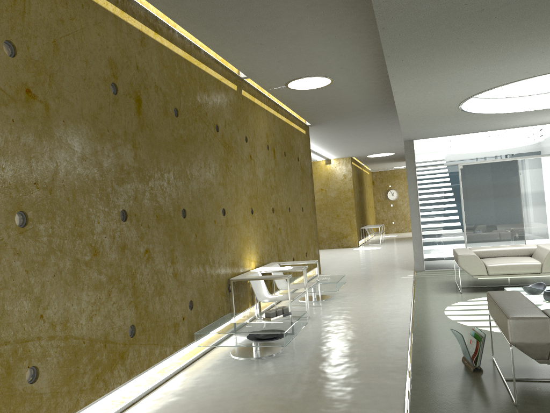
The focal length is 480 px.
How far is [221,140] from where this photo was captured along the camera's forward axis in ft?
18.8

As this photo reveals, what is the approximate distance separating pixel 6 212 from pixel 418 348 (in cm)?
364

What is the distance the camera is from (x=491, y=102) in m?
7.51

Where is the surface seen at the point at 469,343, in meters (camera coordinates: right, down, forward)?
(1.63, 1.14, 3.98)

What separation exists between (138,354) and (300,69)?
4268 millimetres

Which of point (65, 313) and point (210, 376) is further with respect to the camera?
point (210, 376)

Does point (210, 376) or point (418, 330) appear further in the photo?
point (418, 330)

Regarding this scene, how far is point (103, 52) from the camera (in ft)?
12.0

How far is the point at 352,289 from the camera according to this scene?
815 cm

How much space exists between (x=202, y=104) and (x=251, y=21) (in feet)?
3.53

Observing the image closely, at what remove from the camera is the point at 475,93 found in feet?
19.8

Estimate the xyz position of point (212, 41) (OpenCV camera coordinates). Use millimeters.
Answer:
(-679, -1793, 5172)

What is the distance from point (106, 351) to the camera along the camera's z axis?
3.38 m

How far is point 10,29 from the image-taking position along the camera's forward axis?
2.80m

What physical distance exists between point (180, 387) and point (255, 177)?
352 cm

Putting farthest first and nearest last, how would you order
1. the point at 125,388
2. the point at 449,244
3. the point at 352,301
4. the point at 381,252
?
1. the point at 381,252
2. the point at 449,244
3. the point at 352,301
4. the point at 125,388

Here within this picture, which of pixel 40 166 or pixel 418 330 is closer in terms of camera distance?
pixel 40 166

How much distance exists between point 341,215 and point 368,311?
442 inches

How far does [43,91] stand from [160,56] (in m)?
1.68

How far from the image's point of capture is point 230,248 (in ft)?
18.8

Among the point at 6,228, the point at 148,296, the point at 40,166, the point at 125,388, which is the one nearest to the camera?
the point at 6,228

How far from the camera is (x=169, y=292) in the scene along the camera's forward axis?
14.1 ft

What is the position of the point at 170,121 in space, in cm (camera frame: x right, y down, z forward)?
(-100, -81, 458)
